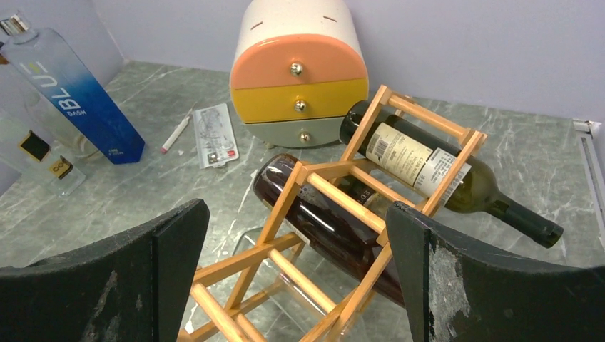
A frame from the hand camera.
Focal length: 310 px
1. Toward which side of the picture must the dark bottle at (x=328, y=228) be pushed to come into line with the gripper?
left
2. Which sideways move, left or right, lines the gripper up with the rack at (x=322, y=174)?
right
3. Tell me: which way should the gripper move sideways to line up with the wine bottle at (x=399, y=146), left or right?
right
